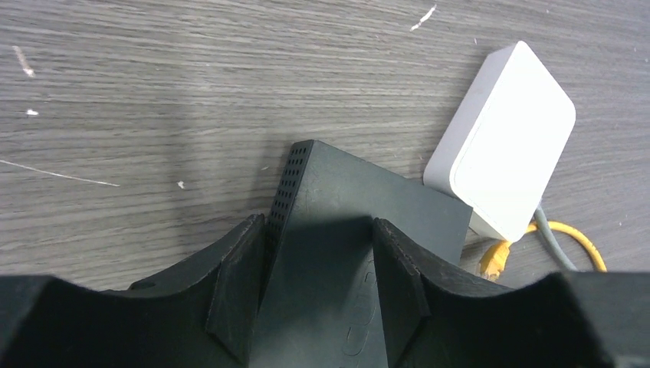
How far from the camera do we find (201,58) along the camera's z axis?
0.140 meters

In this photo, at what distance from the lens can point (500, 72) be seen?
0.186 m

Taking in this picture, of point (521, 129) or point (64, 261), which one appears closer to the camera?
point (64, 261)

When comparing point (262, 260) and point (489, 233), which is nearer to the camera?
point (262, 260)

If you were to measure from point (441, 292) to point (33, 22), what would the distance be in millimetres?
157

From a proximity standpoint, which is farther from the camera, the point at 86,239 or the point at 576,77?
the point at 576,77

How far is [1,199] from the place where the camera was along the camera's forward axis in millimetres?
114

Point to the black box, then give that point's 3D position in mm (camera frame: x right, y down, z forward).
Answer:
(360, 199), at (16, 6, 149)

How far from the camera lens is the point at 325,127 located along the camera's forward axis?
165 millimetres

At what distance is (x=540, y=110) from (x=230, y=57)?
0.178 metres

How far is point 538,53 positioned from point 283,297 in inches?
9.32

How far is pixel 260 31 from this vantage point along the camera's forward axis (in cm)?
15.0

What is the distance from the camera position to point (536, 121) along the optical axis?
0.195 meters

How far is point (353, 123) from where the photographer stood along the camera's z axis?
172 mm

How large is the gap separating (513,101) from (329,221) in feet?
0.431

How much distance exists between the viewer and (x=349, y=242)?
14.8 cm

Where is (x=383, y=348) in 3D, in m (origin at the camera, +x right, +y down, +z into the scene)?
(0.028, 0.078, 0.158)

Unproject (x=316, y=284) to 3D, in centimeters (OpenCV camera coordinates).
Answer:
(-0.3, 4.2, 14.2)
